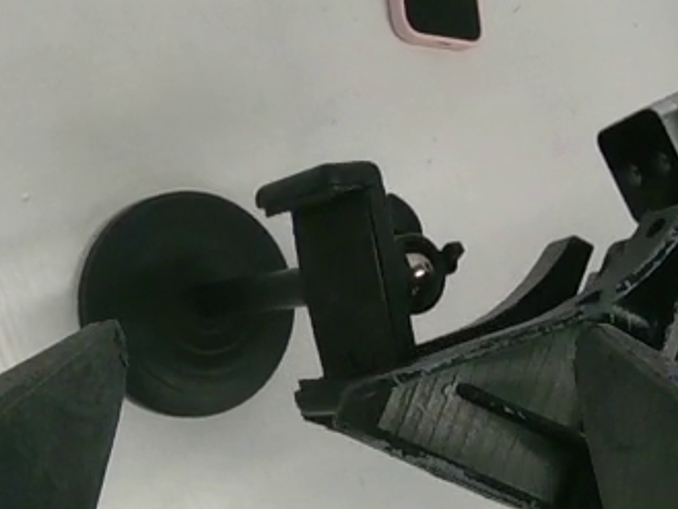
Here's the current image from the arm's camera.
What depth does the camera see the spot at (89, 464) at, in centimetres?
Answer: It's about 13.2cm away.
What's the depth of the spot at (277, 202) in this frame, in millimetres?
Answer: 251mm or so.
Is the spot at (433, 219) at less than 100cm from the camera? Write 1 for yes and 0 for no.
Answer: 1
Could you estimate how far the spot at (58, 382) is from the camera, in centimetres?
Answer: Approximately 11.8cm.
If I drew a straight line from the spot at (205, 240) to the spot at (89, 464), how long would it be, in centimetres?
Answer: My estimate is 28.3cm.
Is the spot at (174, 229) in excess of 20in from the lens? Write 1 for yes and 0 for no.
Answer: 0
